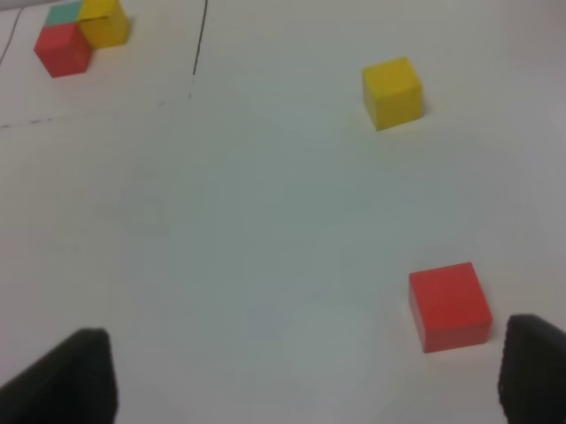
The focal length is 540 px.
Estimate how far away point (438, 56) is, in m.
0.480
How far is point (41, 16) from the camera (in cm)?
62.3
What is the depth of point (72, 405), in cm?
9.9
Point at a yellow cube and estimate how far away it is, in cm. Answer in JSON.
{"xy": [392, 83], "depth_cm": 41.7}
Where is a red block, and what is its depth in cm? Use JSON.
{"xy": [447, 298], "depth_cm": 31.1}
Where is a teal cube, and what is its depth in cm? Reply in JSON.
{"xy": [62, 13], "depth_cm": 54.7}
